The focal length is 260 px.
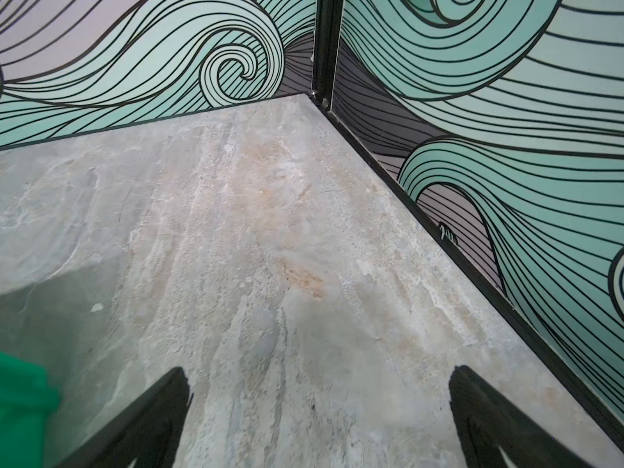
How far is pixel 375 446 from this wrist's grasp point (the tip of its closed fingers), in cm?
12.6

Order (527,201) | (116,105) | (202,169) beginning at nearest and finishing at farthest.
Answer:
(527,201) → (202,169) → (116,105)

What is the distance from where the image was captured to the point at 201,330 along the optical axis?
0.22 m

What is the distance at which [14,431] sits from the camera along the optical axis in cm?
14.5

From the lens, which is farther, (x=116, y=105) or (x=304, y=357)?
(x=116, y=105)

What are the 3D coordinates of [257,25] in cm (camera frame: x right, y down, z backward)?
(-8.2, -29.7, -39.7)

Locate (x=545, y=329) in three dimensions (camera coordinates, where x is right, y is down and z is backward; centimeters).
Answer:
(24.5, 9.4, -27.3)

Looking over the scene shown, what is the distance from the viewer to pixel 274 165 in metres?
0.34

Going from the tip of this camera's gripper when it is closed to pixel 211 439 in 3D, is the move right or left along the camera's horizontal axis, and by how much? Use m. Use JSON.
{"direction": "left", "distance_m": 0.067}

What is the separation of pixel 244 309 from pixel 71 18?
0.38 m

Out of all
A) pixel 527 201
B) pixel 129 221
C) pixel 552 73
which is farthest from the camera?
pixel 129 221

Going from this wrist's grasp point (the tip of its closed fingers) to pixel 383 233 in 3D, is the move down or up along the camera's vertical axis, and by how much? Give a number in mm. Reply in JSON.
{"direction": "up", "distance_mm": 49}

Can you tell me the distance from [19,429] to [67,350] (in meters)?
0.06

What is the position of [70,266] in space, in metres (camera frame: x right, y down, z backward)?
(-0.218, 0.028, -0.243)

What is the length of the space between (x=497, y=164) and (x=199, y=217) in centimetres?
31.7

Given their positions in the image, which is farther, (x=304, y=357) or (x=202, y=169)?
(x=202, y=169)

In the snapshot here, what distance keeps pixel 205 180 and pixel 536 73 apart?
34.0 centimetres

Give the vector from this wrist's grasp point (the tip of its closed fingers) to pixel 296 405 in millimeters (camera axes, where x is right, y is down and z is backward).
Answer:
(-12, 66, -95)

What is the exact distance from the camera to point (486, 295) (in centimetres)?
25.0

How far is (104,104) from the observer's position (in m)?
0.38

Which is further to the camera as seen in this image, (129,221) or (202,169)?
(202,169)

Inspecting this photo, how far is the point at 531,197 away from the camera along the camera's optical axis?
24.9cm

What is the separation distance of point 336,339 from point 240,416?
8.6cm

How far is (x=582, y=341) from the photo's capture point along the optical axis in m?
0.25

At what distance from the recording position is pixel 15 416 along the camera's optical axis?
14.8cm

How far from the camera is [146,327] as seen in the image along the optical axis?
0.705ft

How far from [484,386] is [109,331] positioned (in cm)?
25.1
